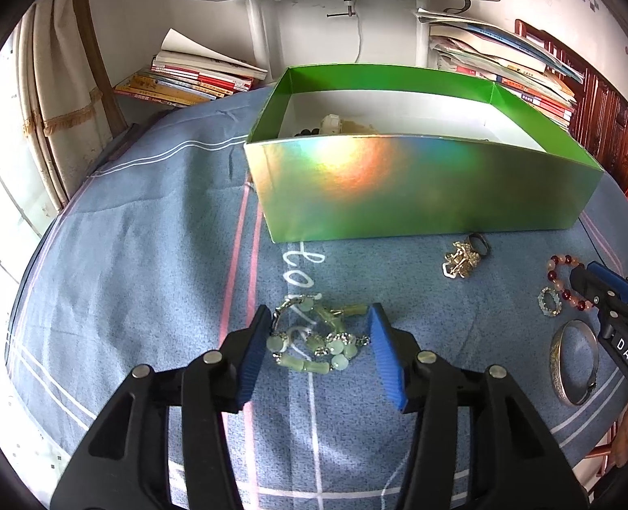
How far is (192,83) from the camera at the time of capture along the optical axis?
34.8cm

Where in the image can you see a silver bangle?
[574, 366]

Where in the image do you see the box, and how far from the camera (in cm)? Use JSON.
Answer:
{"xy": [420, 191], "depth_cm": 12.4}

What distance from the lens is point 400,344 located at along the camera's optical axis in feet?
0.281

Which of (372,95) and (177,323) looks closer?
(177,323)

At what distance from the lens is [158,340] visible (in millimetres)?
127

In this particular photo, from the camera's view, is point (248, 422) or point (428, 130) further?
point (428, 130)

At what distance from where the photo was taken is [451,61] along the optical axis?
320 millimetres

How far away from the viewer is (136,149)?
322 mm

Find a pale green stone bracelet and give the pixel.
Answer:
[318, 340]

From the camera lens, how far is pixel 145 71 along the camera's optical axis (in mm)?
308

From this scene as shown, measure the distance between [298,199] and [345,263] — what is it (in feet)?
0.157

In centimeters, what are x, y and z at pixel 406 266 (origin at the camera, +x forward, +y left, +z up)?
(14.5, -5.6, -0.7)

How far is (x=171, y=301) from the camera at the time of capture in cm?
14.3

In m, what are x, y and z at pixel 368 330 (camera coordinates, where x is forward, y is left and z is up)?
(0.122, -0.028, -0.039)

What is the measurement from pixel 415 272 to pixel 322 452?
11.2 centimetres

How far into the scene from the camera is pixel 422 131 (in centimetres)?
24.7

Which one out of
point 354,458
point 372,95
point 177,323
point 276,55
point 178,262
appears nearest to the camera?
point 354,458

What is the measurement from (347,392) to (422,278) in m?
0.078

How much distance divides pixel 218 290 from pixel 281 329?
4.8cm
